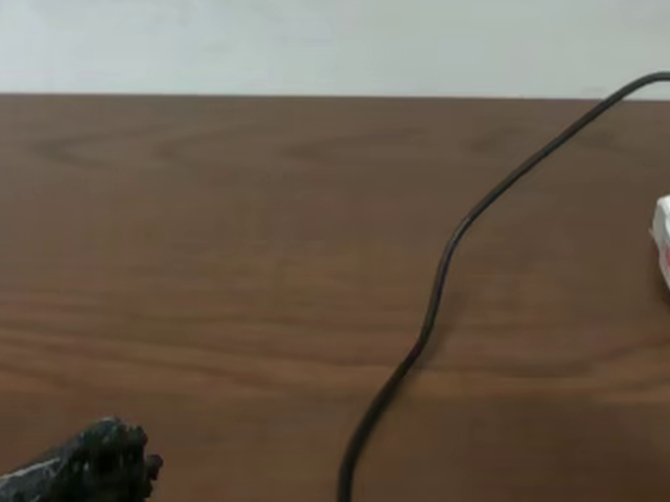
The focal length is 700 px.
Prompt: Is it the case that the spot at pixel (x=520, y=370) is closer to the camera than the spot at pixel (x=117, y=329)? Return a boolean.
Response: true

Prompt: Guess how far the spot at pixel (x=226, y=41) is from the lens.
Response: 617 mm

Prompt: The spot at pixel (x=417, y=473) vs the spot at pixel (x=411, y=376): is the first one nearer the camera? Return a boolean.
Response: true

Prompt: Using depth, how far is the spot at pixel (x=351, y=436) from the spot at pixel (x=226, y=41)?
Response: 412 mm

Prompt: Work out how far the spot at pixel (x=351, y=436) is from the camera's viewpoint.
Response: 314 mm

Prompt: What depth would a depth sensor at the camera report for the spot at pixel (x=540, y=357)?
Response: 338 mm

